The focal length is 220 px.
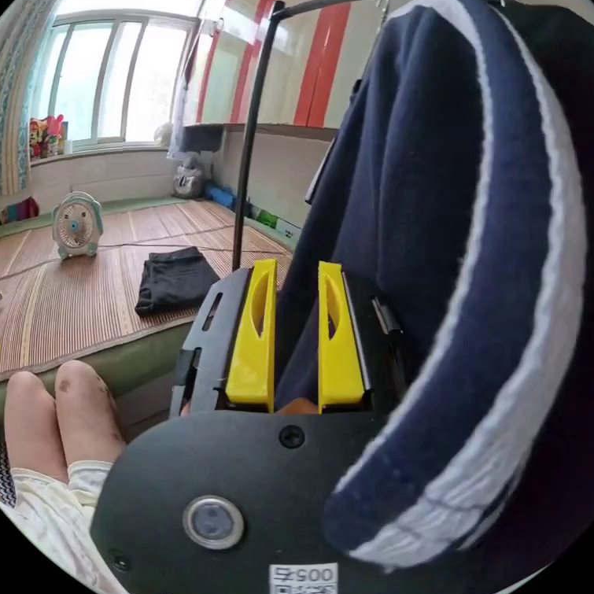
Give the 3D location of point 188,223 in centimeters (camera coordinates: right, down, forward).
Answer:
(-80.0, -52.2, 143.5)

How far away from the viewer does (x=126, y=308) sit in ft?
2.327

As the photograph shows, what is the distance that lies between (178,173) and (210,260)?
145.9 cm

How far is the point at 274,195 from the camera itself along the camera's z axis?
5.455 ft

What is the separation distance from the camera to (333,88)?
526 mm

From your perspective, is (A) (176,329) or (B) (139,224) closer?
(A) (176,329)

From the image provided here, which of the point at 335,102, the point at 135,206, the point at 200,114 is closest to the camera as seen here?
the point at 335,102

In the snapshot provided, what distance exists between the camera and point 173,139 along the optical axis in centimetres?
148.7

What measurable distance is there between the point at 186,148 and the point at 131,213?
2.673 feet

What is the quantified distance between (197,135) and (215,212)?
836mm

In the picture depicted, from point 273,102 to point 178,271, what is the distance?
0.848 m

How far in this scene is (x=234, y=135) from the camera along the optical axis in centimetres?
175.6

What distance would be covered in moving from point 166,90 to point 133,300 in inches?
94.94

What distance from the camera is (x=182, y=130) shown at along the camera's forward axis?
1433 millimetres

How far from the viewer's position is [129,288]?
795 millimetres

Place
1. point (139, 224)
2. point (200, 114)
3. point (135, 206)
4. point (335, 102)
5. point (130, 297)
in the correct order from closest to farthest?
1. point (335, 102)
2. point (130, 297)
3. point (200, 114)
4. point (139, 224)
5. point (135, 206)

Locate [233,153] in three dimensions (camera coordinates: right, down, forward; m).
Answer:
(-0.654, -1.415, 1.853)

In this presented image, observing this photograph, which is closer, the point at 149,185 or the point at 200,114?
the point at 200,114

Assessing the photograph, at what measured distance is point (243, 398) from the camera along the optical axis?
2.47 inches

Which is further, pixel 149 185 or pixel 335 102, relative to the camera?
pixel 149 185

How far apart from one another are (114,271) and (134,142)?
1789mm

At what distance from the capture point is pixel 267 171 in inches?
63.93

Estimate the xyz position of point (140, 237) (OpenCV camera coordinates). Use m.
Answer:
(-0.980, -0.338, 1.135)
